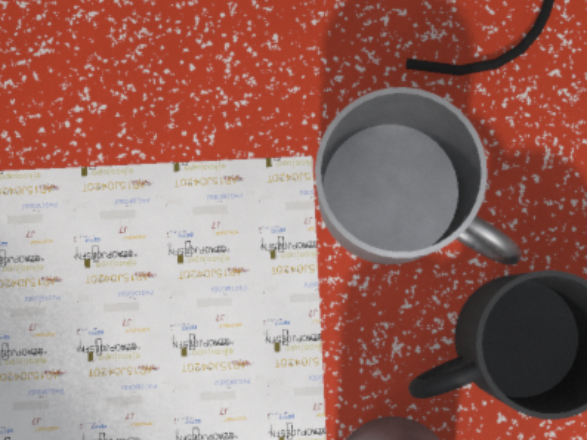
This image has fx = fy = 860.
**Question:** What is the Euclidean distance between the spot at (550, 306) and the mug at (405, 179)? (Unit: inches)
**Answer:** The distance is about 4.5 inches.

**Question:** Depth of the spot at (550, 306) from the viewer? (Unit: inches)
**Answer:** Looks like 19.8 inches.

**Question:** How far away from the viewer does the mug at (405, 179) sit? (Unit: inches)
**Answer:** Somewhere near 20.2 inches.

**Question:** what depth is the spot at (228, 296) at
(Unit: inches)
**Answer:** It's roughly 20.3 inches from the lens.

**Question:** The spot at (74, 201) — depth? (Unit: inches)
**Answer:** Estimated at 20.7 inches.

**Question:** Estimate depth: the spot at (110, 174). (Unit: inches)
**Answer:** Estimated at 20.7 inches.

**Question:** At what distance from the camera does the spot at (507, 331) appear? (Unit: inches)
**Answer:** It's roughly 19.8 inches from the lens.

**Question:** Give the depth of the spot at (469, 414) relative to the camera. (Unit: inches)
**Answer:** The spot at (469, 414) sits about 19.8 inches away.

